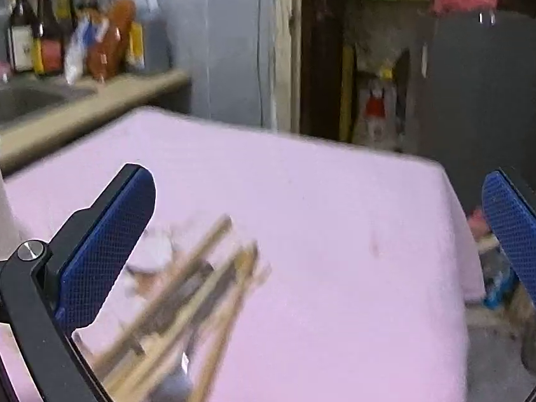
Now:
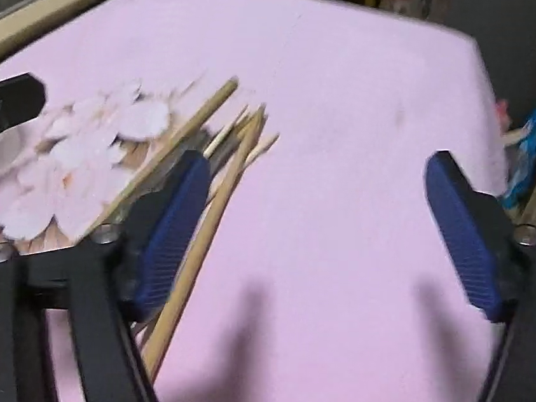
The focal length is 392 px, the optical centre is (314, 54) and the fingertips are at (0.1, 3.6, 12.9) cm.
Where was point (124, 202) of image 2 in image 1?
[140, 325]
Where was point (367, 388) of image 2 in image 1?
out of view
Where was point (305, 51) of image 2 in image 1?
[289, 190]
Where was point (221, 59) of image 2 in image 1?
[214, 199]
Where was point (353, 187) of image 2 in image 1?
[340, 311]
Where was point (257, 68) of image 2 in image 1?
[247, 207]
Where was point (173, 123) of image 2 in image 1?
[176, 257]
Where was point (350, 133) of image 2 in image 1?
[334, 264]
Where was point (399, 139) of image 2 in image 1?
[379, 266]
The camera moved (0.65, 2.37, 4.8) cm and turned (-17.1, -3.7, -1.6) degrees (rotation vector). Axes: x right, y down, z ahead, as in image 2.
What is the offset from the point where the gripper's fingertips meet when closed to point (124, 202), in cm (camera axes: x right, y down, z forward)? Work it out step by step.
Match in image 1: (140, 325)
Lens distortion: too large to triangulate
Depth ≈ 20.8 cm
Right of the camera ≈ -11.6 cm
Down from the camera ≈ 9.1 cm
Offset = (right, down, depth) - fingertips = (-11.6, 9.1, 20.8) - (0.1, 3.6, 12.9) = (-11.7, 5.5, 7.9) cm
Would closing now pinch that exact spot? no
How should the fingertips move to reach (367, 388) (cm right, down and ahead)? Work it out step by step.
Match in image 1: out of view, so can't triangulate
Depth ≈ 11.7 cm
Right of the camera ≈ 2.2 cm
Down from the camera ≈ 13.9 cm
Offset = (right, down, depth) - fingertips = (2.2, 13.9, 11.7) - (0.1, 3.6, 12.9) = (2.1, 10.3, -1.2) cm
Would closing now pinch that exact spot? no
